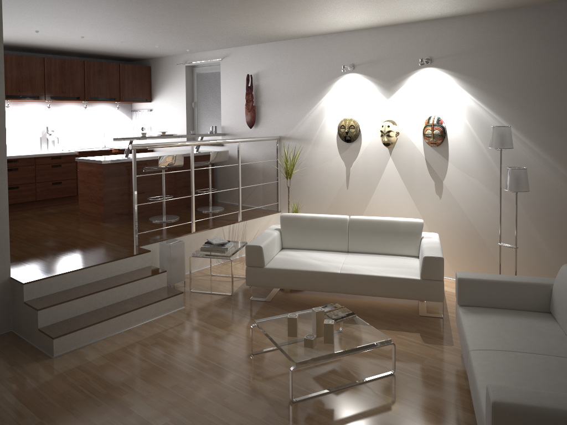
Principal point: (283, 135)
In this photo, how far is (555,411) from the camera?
195cm

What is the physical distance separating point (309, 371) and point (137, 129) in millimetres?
6483

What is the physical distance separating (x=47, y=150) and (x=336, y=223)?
5.07 m

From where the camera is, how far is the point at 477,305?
3.50 m

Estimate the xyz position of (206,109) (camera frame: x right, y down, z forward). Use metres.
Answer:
(-1.25, -0.42, 7.87)

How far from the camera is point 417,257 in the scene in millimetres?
4732

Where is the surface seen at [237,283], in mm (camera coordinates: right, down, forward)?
(-485, 1579, 5147)

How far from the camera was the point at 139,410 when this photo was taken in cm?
293

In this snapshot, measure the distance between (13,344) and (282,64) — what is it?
4.38 m

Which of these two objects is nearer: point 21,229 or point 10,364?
point 10,364

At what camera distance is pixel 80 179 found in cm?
642

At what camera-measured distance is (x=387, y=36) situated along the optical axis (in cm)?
560

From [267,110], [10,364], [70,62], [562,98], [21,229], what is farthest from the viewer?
[70,62]

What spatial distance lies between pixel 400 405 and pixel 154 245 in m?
3.06

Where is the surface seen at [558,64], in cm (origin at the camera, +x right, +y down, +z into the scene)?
(255, -65, 449)

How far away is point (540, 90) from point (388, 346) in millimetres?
2758

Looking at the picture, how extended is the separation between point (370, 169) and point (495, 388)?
3.76 m

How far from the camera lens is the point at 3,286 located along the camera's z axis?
401cm

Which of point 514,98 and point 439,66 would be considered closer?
point 514,98

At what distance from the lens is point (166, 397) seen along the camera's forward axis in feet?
10.1

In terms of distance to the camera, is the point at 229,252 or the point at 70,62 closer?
the point at 229,252

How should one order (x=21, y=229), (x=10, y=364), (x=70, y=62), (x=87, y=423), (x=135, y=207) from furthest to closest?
1. (x=70, y=62)
2. (x=21, y=229)
3. (x=135, y=207)
4. (x=10, y=364)
5. (x=87, y=423)

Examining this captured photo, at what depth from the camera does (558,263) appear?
4548mm
